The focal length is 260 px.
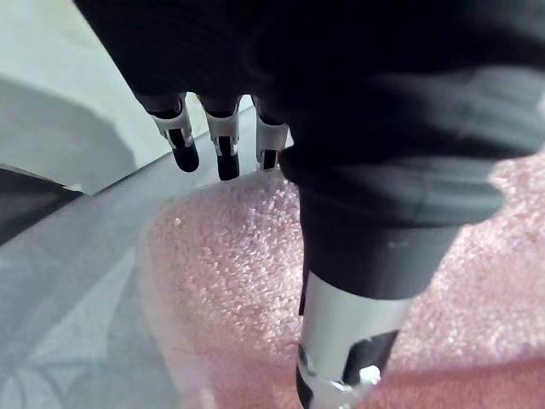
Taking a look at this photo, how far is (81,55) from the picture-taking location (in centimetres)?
9.8

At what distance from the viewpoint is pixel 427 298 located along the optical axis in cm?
13.3

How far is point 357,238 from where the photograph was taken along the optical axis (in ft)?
0.175

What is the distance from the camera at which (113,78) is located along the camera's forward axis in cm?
11.1

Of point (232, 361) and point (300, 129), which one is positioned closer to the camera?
point (300, 129)

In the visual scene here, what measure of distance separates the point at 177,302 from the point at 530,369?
18.7 cm

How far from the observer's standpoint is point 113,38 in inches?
2.42

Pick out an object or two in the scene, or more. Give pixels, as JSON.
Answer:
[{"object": "pink towel", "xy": [221, 272]}]

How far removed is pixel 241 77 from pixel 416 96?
0.039 metres

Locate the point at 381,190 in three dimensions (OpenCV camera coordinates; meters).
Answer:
(0.019, -0.004, 0.047)

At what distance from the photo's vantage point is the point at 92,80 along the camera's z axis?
107 mm

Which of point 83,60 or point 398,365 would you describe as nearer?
point 83,60

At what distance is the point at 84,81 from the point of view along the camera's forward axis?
106mm

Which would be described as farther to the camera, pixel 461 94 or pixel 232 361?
pixel 232 361

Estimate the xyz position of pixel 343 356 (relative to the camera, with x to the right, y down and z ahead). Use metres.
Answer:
(0.015, 0.034, 0.062)

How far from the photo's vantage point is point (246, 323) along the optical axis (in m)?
0.142

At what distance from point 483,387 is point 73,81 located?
233mm

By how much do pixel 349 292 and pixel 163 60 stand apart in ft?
0.241
